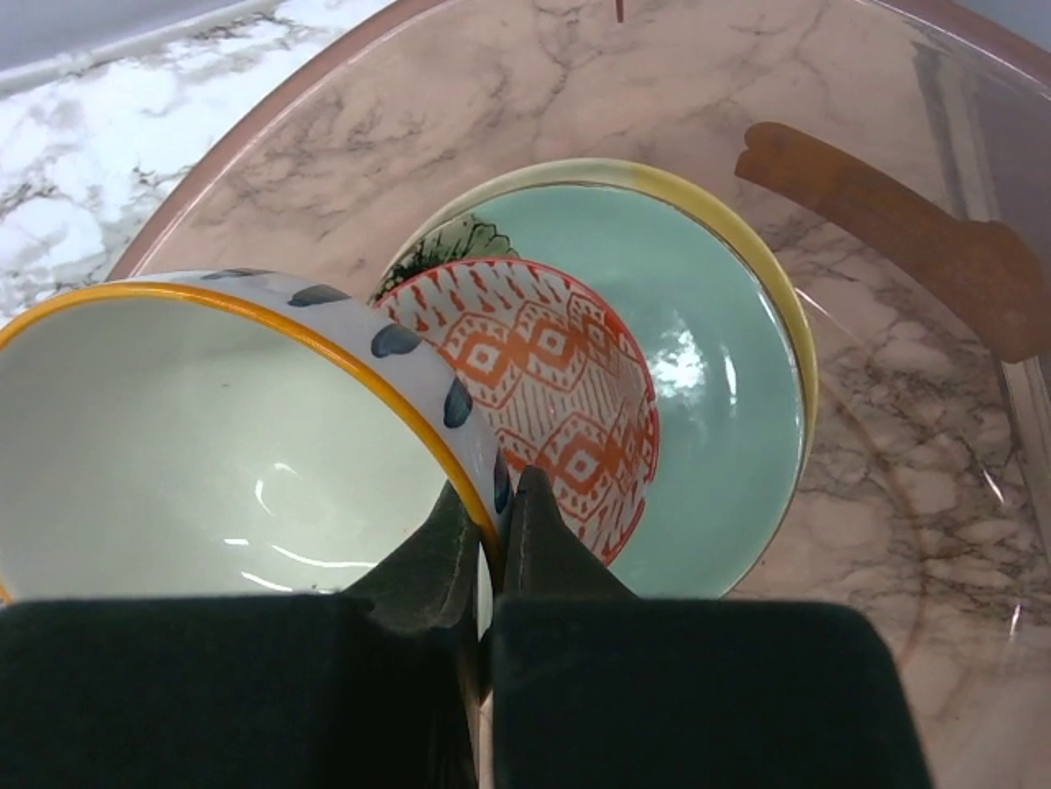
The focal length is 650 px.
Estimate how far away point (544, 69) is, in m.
0.368
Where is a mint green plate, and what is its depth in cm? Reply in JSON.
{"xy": [702, 319], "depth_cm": 26.9}
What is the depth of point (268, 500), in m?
0.163
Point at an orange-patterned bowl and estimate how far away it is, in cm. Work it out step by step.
Location: (549, 362)
Opposite edges: (458, 262), (644, 496)
Size in the image = sqrt((644 - 458)**2 + (496 - 262)**2) = 299 px
Actual size ~ 9.9 cm
Distance from the camera = focal length * actual size / size in the image = 650 * 9.9 / 299 = 21.5 cm
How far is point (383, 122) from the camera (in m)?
0.384
